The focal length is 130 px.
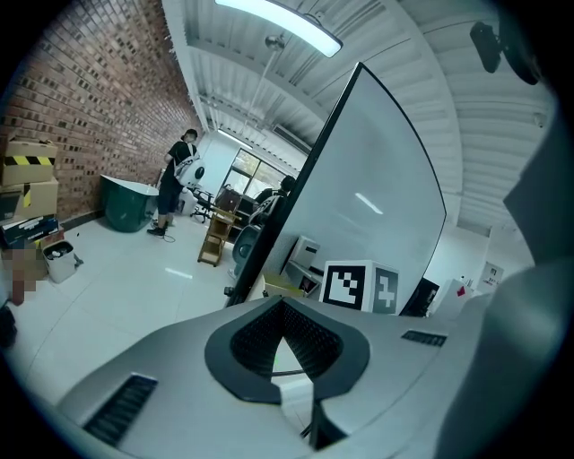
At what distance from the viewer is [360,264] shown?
14.2cm

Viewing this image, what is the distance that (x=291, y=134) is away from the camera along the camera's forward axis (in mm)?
2722

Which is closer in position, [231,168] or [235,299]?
[235,299]

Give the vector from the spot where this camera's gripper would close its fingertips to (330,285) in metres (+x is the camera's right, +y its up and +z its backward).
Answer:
(0.056, -0.030, -0.058)

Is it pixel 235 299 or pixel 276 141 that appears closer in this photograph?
pixel 235 299

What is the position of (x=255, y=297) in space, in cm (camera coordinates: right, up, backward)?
(-6.2, -16.4, -27.5)

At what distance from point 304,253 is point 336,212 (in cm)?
13.6

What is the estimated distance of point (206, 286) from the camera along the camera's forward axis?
1.35 metres

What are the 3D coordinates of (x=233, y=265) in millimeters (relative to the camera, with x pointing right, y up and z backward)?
(-783, -673, -2027)

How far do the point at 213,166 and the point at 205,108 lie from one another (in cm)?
173.4

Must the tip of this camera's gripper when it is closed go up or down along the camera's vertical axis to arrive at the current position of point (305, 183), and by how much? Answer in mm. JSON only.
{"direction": "up", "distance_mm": 144}

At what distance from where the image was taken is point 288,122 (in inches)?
100.54

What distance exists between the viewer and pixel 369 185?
346mm

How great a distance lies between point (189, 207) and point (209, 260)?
197.1cm

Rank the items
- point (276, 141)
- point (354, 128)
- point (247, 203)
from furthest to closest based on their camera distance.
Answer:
point (276, 141), point (247, 203), point (354, 128)

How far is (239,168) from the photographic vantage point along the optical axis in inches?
154.70

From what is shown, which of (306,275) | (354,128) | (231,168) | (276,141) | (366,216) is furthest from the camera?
(231,168)

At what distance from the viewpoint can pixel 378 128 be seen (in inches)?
12.27

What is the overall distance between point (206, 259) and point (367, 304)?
80.39 inches

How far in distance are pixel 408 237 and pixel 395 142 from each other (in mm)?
411

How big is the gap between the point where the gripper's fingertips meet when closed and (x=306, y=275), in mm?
127

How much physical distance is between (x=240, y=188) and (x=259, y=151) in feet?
4.23

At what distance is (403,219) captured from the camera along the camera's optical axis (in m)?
0.44

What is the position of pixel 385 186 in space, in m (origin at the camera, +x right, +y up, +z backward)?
(0.326, 0.120, -0.365)

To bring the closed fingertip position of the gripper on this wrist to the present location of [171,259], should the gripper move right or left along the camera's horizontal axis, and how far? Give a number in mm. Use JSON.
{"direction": "left", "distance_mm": 1406}

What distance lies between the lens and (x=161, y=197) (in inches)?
56.91

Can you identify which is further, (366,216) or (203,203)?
(203,203)
